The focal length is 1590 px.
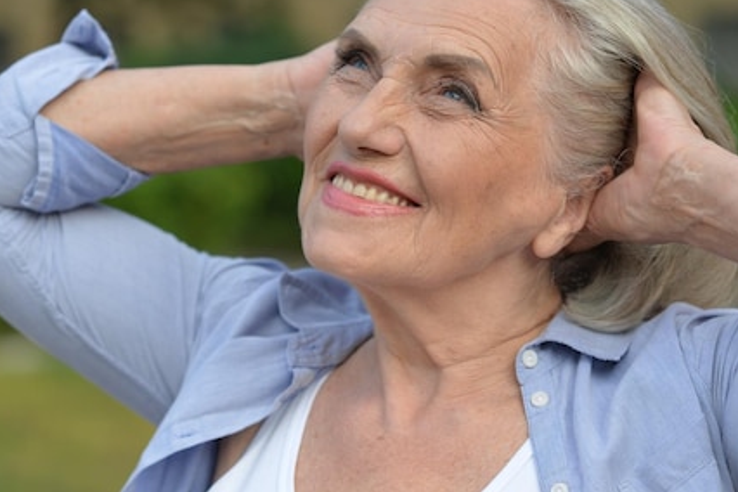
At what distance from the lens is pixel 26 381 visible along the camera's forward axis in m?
8.23

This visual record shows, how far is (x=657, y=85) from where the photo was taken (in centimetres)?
198

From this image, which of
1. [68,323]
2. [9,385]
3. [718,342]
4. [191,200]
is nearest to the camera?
[718,342]

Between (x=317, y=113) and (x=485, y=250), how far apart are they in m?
0.28

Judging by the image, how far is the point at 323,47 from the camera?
2.26 metres

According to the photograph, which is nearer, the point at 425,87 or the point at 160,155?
the point at 425,87

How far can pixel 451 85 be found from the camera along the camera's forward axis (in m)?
1.96

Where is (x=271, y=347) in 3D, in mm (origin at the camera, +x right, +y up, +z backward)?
(-135, -139, -2191)

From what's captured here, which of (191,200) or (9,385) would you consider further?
(191,200)

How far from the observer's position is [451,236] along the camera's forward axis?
6.32 feet

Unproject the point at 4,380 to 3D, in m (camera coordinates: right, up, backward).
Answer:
(-1.90, -0.70, -8.24)

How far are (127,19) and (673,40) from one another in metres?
20.9

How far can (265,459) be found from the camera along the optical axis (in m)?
2.10

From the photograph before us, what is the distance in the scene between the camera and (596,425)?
189 centimetres

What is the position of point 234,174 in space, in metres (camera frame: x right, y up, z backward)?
(-0.86, 0.46, -10.23)

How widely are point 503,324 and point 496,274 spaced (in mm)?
69

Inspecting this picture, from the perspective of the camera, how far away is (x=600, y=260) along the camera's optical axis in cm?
213

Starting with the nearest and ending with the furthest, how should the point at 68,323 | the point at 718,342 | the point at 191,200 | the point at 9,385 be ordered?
the point at 718,342 → the point at 68,323 → the point at 9,385 → the point at 191,200

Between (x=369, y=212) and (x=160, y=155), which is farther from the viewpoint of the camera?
(x=160, y=155)

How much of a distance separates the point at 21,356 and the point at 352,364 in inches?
275

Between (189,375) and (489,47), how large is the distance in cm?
63

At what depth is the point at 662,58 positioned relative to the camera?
1982 mm

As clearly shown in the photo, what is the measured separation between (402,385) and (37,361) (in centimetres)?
694
